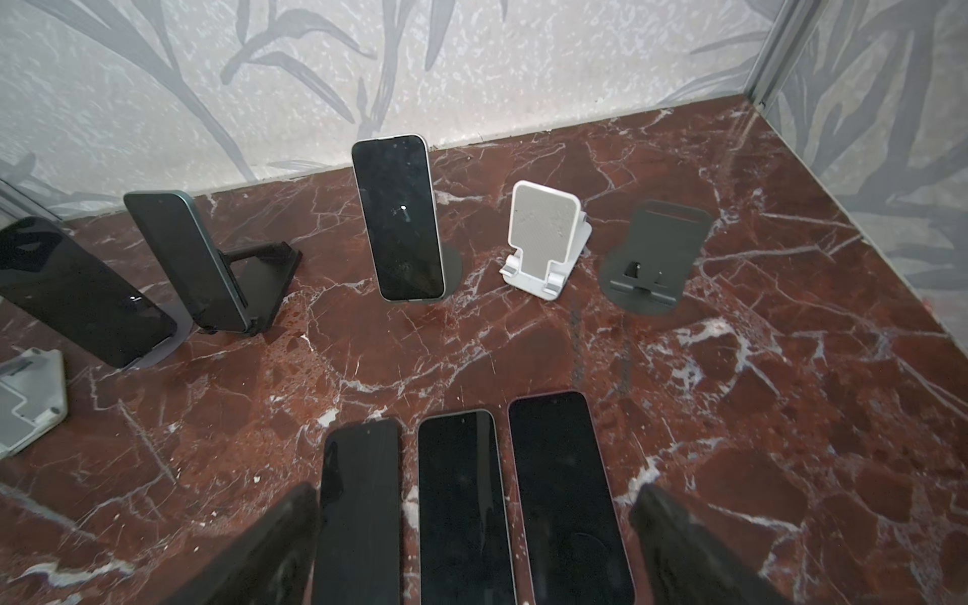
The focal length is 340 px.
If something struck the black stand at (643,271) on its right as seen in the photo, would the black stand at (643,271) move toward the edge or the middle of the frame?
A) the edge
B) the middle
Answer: B)
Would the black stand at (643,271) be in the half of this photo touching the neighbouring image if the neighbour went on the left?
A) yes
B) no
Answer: B)
